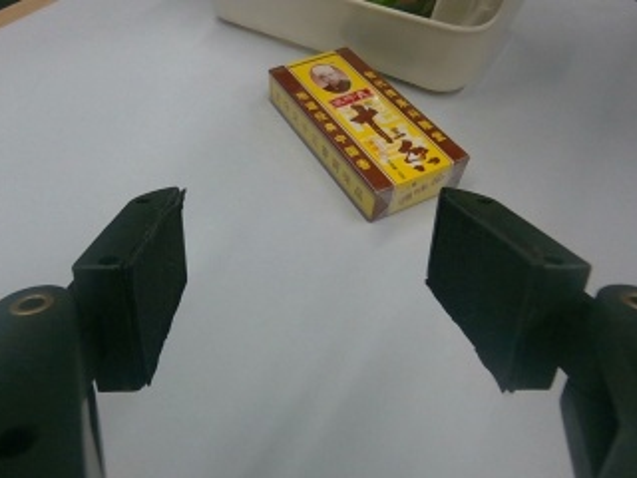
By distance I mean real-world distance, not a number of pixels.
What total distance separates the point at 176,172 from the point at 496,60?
0.25 m

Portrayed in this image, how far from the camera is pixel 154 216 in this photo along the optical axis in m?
0.09

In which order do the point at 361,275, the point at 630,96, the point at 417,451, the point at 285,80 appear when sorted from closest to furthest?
1. the point at 417,451
2. the point at 361,275
3. the point at 285,80
4. the point at 630,96

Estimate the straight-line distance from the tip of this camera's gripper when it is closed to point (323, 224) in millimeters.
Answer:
121

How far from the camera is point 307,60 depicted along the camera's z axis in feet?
0.91

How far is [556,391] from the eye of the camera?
0.18 metres

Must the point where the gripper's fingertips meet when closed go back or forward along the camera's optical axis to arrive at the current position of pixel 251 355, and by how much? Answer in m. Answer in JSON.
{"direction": "forward", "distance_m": 0.074}

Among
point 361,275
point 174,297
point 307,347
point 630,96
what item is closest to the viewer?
point 174,297

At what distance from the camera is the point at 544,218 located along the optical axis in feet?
0.79

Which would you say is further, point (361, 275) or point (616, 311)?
point (361, 275)

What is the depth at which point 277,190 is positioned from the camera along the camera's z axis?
241mm

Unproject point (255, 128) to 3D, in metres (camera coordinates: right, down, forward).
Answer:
(-0.040, -0.070, 0.272)

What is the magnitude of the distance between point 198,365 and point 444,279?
117mm

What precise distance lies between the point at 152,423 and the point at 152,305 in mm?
105

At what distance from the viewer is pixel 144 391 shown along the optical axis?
0.17 m

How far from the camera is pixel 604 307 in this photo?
74mm

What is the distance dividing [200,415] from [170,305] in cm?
9.4

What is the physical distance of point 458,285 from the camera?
0.10 metres

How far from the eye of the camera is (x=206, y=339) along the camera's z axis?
18.5 cm

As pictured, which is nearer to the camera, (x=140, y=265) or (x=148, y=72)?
(x=140, y=265)

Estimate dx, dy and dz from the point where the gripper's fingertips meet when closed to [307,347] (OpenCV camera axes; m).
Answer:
(0.000, 0.051, 0.078)

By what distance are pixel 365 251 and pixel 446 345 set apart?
0.06 meters

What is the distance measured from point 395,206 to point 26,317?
0.19m

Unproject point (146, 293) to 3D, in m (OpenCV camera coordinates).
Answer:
(-0.032, 0.010, 0.078)

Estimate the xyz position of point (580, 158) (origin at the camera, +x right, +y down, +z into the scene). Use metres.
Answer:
(0.155, -0.048, 0.271)

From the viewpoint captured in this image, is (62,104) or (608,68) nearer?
(62,104)

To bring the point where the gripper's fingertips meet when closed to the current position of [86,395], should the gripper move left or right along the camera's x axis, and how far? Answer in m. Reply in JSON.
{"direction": "left", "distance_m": 0.026}
